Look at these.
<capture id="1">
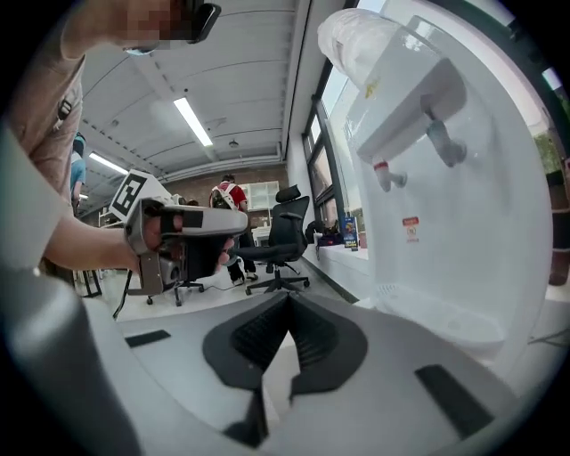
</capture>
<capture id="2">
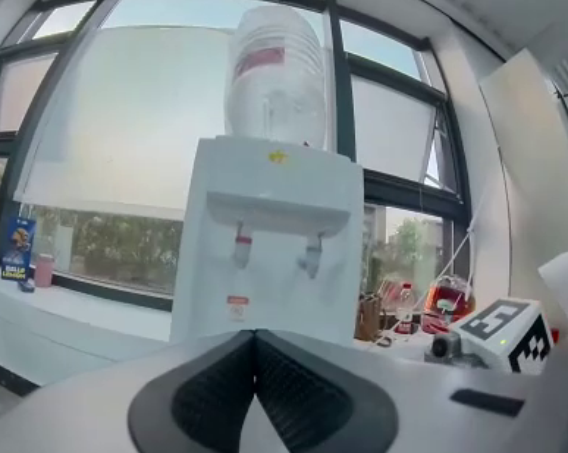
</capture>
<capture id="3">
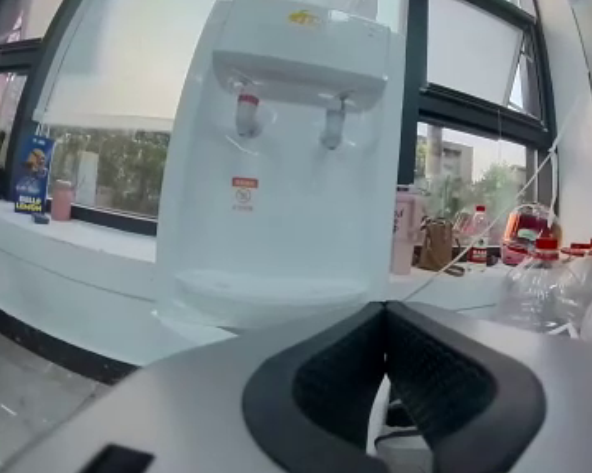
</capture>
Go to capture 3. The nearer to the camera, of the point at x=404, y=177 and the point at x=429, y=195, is the point at x=404, y=177.
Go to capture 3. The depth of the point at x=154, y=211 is 1.0 m.
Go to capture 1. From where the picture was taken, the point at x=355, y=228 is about 1.1 m away.
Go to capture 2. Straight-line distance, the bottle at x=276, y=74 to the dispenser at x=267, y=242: 0.4 m.
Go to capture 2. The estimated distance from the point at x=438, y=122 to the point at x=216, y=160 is 1.8 m.
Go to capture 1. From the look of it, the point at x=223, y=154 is 3.1 m from the camera.
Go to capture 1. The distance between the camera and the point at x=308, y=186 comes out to 2.4 m.
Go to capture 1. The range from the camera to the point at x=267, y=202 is 3.2 m.
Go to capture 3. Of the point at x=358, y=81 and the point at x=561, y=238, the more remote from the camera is the point at x=561, y=238.
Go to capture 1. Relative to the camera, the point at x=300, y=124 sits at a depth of 2.2 m.
